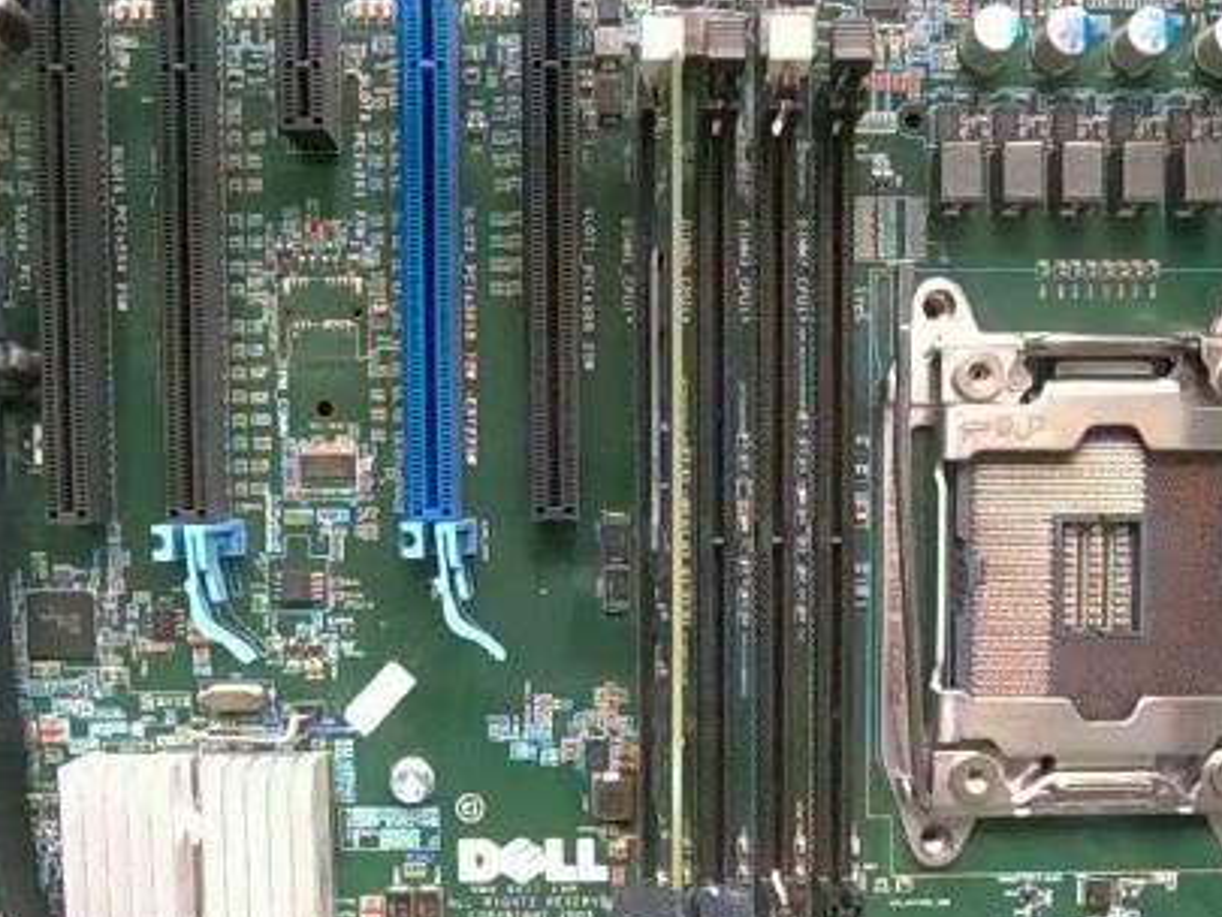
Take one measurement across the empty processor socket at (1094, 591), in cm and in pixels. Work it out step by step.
Physical size ≈ 8.4 cm
Endpoints: (1092, 337), (1097, 817)
Apparent size = √((1097 - 1092)² + (817 - 337)²) = 480 px
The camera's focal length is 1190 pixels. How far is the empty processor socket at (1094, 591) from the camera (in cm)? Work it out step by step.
Depth = focal length × physical size / apparent size = 1190 × 8.4 / 480 = 20.8 cm
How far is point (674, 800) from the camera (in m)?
0.191
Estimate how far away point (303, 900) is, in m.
0.203
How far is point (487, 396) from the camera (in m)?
0.209
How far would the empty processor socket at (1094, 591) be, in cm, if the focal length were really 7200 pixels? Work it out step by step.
Depth = focal length × physical size / apparent size = 7200 × 8.4 / 480 = 126.0 cm
